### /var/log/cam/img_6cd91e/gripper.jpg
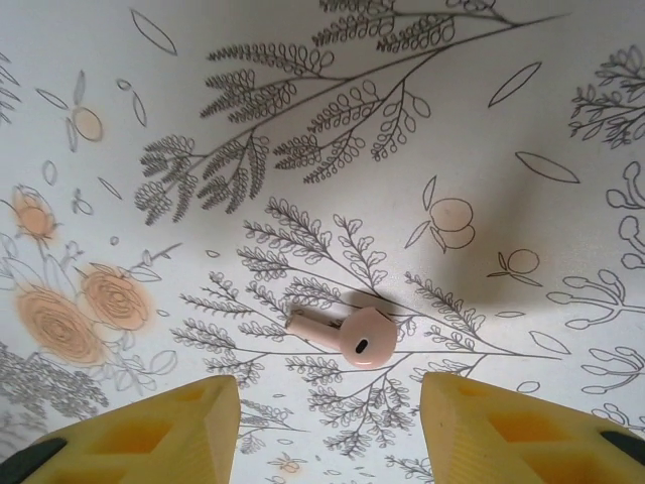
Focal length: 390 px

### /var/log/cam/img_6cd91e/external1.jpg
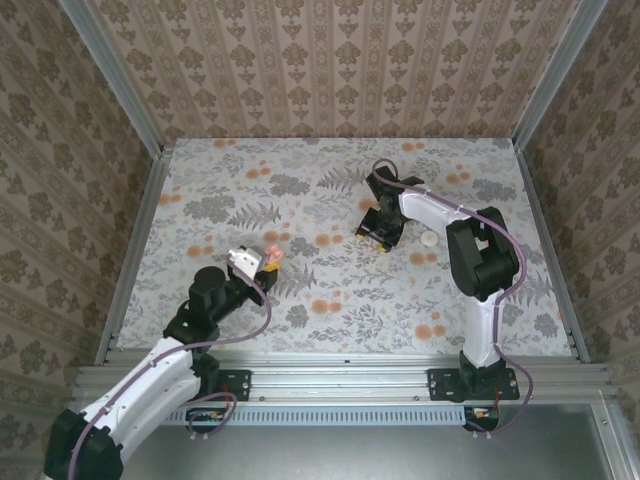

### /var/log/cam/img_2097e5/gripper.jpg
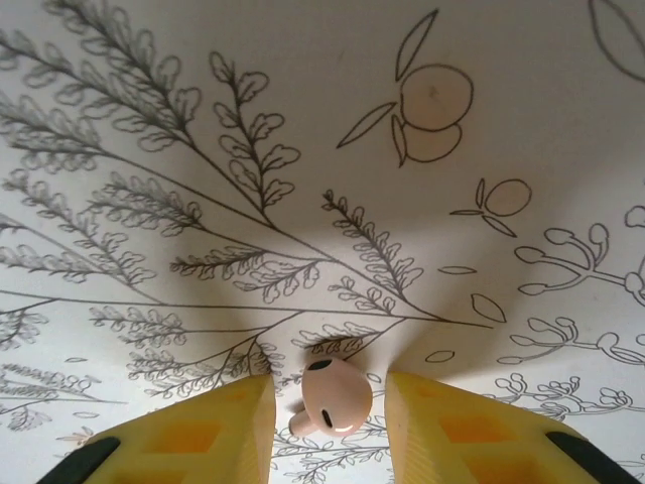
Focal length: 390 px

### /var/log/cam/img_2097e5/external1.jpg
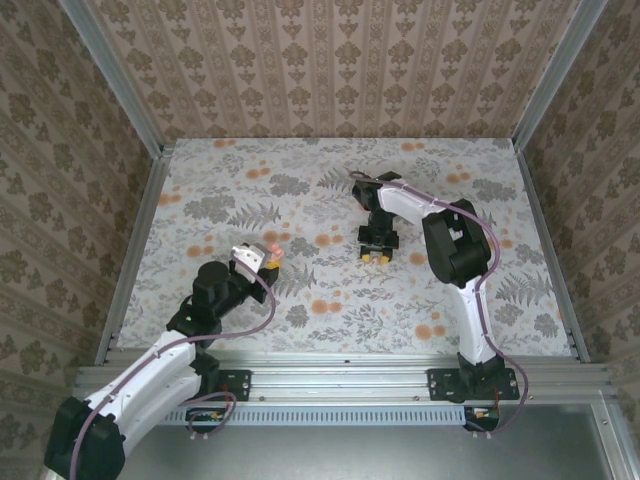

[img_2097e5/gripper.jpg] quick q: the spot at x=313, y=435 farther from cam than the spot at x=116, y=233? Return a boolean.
True
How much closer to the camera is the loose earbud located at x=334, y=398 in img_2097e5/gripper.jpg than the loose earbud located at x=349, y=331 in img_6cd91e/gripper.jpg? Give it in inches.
1.2 inches
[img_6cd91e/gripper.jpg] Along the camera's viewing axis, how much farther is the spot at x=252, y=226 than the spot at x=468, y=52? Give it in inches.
1.3 inches
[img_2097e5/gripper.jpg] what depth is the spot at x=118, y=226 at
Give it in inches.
2.5 inches
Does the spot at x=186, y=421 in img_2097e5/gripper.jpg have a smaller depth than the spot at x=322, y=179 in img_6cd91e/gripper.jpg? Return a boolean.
True
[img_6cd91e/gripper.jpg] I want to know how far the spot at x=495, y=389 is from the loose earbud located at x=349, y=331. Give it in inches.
1.7 inches
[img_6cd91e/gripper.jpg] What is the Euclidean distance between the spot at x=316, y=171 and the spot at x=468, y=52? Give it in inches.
1.6 inches
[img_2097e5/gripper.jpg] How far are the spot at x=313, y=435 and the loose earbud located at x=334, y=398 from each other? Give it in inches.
1.6 inches
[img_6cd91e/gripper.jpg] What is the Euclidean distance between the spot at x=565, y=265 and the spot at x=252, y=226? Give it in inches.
3.1 inches
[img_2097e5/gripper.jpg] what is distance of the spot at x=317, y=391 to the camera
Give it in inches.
3.2 inches
